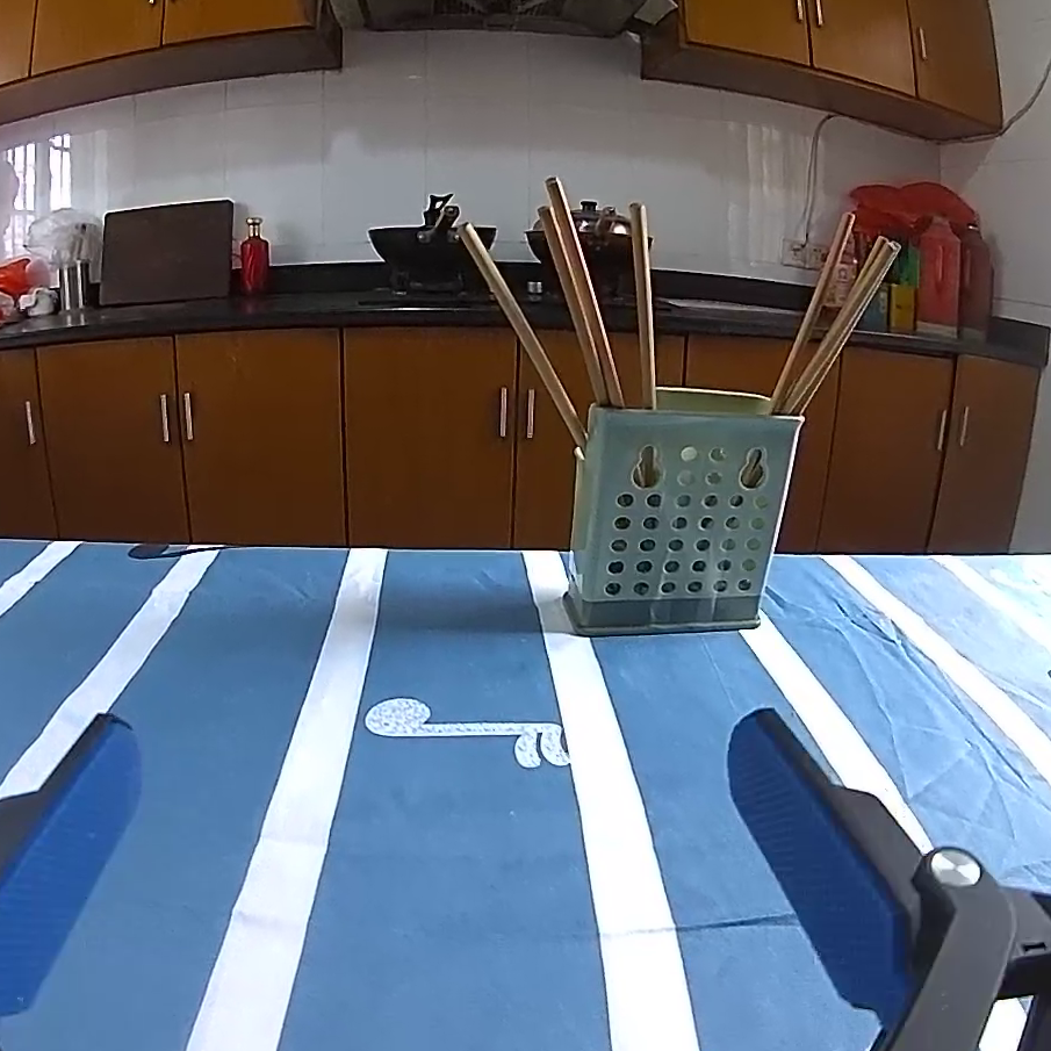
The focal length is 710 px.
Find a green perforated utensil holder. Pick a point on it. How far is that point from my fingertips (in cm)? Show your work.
Where the fingertips would meet: pixel (436, 710), depth ≈ 13.1 cm
Green perforated utensil holder: pixel (682, 492), depth ≈ 40.6 cm
Ahead = object depth - fingertip depth = 40.6 - 13.1 = 27.5 cm
Right of the fingertips ≈ 14.5 cm
Down from the fingertips ≈ -5.3 cm
Total distance = sqrt(ahead^2 + right^2 + down^2) = sqrt(27.5^2 + 14.5^2 + (-5.3)^2) = 31.5 cm
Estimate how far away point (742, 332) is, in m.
1.49
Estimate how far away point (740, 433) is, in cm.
39.2
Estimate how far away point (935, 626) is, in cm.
43.3
